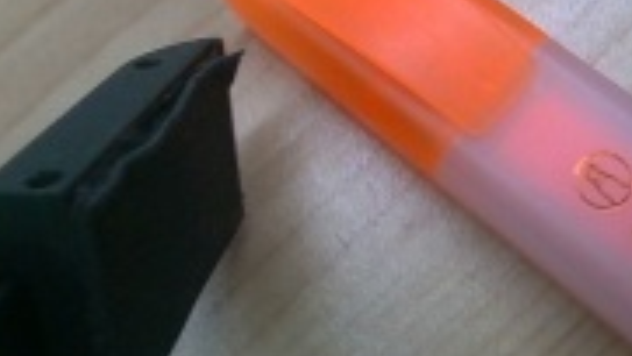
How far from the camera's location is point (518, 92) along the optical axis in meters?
0.09

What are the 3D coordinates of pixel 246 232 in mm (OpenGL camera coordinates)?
(-9, -7, -109)

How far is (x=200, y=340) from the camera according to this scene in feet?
0.35

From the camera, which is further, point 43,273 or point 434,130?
point 434,130

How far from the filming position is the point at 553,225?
88mm

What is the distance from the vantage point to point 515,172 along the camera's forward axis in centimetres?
9.0

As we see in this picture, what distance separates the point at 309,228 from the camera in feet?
0.35

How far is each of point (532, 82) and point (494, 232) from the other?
0.02m

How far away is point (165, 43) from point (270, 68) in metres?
0.02

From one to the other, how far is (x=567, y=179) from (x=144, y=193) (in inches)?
1.84

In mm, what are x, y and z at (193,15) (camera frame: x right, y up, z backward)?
(-18, 25, -119)

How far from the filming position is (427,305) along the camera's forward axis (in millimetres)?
101

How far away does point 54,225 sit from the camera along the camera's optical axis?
0.07m

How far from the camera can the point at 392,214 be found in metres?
0.10

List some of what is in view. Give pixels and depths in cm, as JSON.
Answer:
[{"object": "orange translucent plastic highlighter", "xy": [560, 200], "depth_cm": 8.8}]

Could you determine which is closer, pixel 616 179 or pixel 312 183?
pixel 616 179

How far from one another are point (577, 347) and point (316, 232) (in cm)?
3.8

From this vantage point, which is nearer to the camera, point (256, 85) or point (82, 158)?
point (82, 158)
